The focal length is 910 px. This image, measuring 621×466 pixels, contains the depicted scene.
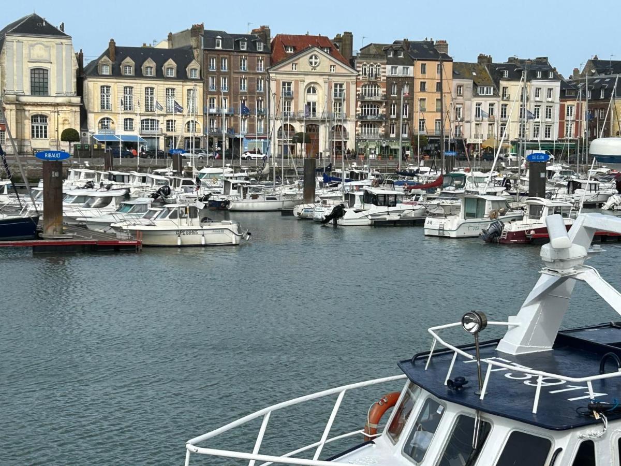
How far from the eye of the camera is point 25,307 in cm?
3167

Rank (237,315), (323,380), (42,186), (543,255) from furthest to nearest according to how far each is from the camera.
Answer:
1. (42,186)
2. (237,315)
3. (323,380)
4. (543,255)

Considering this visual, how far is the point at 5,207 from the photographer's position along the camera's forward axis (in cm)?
5169

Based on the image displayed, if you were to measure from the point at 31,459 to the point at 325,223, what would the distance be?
43553 mm

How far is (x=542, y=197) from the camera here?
57.8m

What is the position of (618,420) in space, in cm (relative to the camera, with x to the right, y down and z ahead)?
(358, 218, 1055)

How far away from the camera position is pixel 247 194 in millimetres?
70625

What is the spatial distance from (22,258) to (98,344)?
57.3 feet

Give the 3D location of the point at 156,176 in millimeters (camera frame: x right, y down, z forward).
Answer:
(-11724, -4276, 69125)

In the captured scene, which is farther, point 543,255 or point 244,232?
point 244,232

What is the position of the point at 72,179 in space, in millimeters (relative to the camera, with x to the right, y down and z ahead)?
(-19099, -4293, 72750)

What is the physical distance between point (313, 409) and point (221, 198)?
167 ft

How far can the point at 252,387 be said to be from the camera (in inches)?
871

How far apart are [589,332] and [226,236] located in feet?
113

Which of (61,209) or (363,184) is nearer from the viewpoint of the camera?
(61,209)

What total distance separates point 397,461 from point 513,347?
7.68 feet

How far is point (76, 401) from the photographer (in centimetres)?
2097

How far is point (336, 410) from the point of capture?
1230cm

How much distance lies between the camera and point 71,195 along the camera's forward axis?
182ft

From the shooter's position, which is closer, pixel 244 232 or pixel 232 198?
pixel 244 232

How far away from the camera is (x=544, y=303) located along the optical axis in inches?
483

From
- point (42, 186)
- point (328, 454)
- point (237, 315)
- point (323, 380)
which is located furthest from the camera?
point (42, 186)

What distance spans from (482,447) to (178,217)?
125 ft
